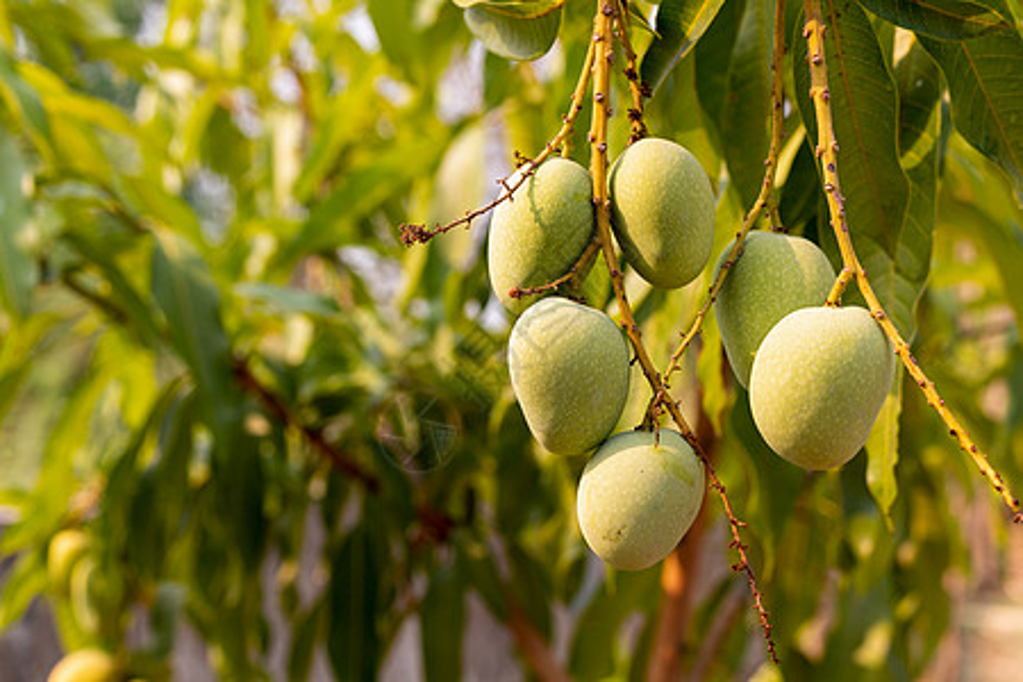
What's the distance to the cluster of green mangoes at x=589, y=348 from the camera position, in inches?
about 31.5 inches
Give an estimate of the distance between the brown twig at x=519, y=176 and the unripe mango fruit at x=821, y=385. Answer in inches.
about 8.1 inches
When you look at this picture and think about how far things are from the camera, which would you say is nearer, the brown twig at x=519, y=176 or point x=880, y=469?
the brown twig at x=519, y=176
